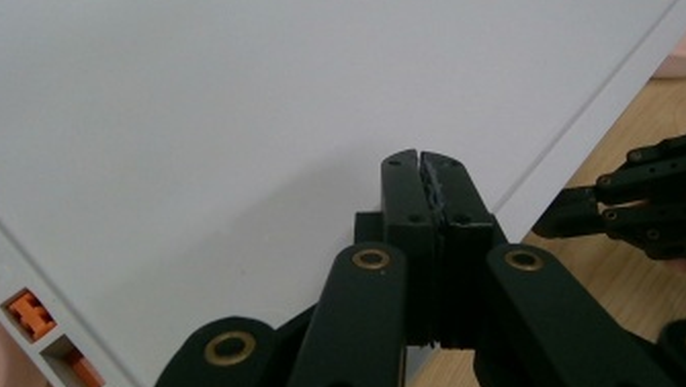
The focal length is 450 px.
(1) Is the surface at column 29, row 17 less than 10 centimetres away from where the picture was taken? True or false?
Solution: False.
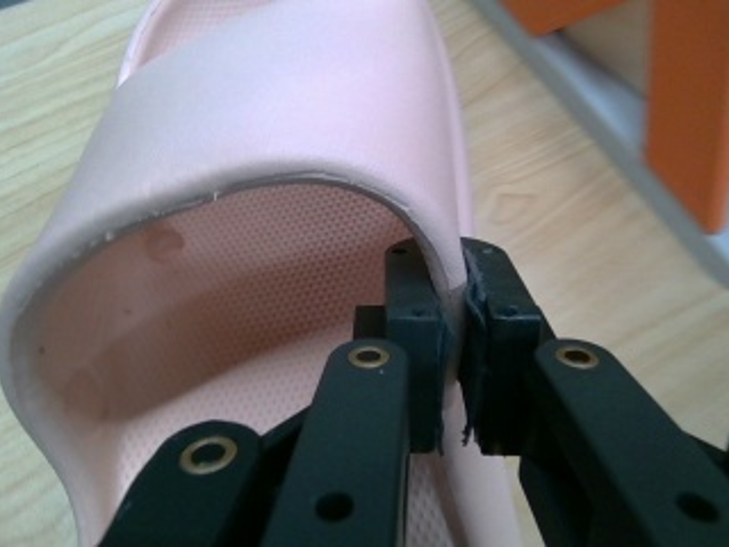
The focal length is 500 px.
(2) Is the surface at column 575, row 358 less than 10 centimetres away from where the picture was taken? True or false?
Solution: True.
